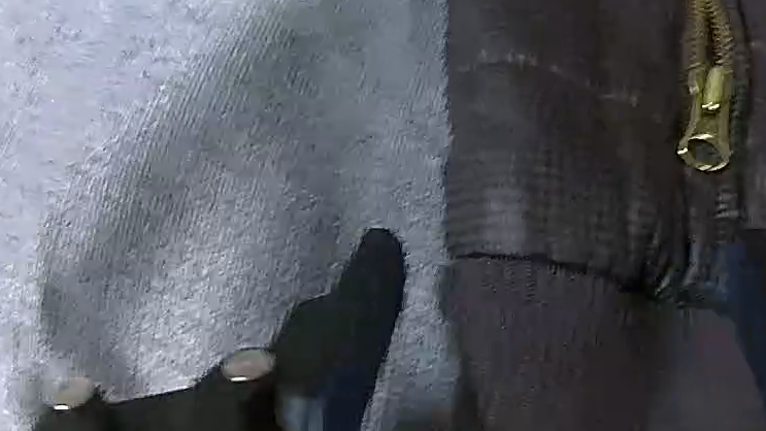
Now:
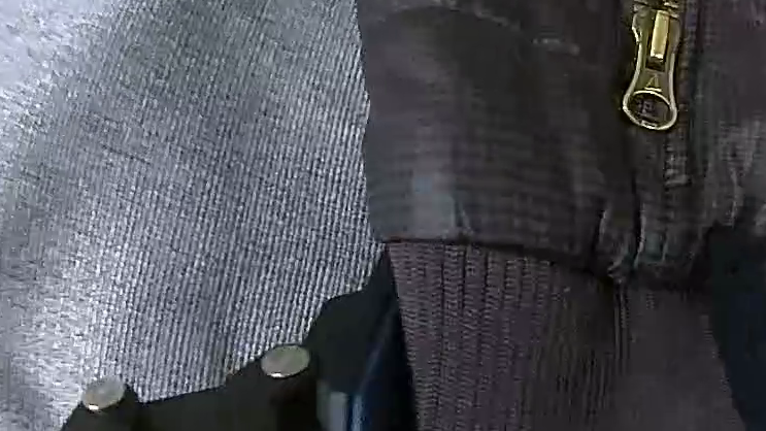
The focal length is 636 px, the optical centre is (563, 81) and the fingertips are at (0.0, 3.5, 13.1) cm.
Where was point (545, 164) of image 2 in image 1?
[605, 196]
